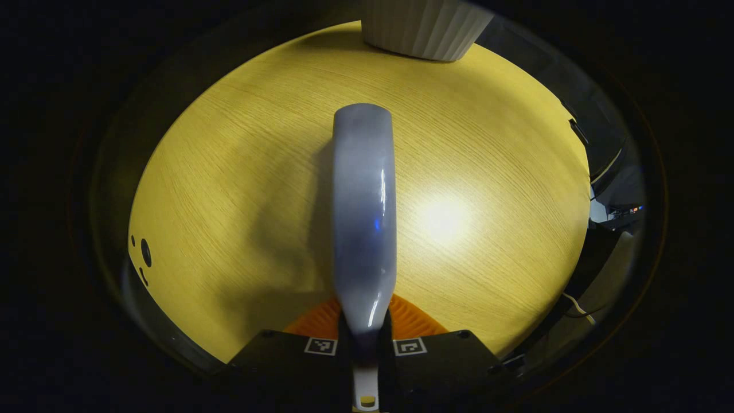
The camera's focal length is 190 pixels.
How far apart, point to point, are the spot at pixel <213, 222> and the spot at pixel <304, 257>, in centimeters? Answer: about 8.7 centimeters
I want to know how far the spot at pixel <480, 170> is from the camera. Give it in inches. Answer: about 5.0 inches
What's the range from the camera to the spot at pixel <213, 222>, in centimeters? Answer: about 11.2 centimeters
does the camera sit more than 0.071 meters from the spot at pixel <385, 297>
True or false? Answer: true
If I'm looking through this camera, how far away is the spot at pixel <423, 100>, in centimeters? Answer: about 13.2 centimeters
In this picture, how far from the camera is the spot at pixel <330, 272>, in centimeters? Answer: about 11.5 centimeters
